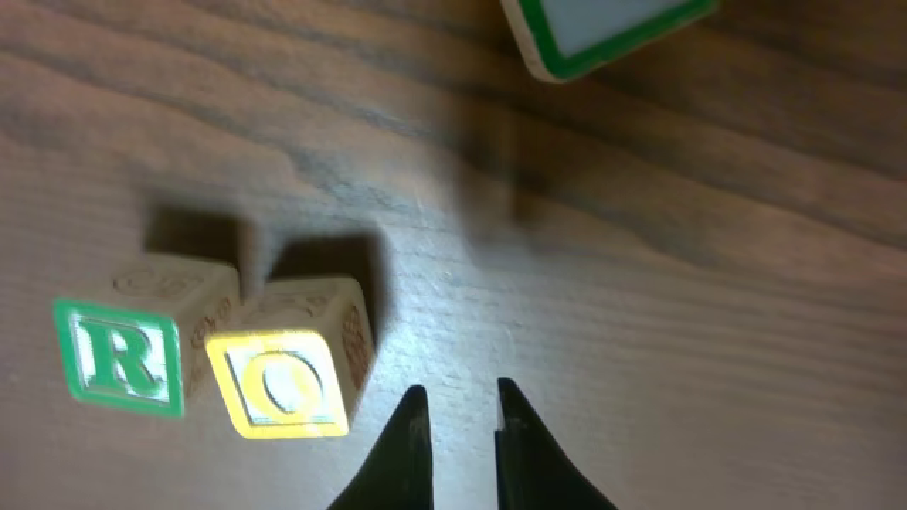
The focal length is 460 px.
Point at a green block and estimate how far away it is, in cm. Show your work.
Pixel: (118, 342)
Endpoints: (61, 348), (180, 368)
Size in pixels = sqrt((180 - 61)^2 + (368 - 348)^2) = 121 px
Real size: about 3.0 cm
Depth = focal length * real size / size in pixels = 460 * 3.0 / 121 = 11.4 cm
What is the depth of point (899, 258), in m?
0.117
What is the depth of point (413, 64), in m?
0.109
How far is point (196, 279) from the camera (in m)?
0.122
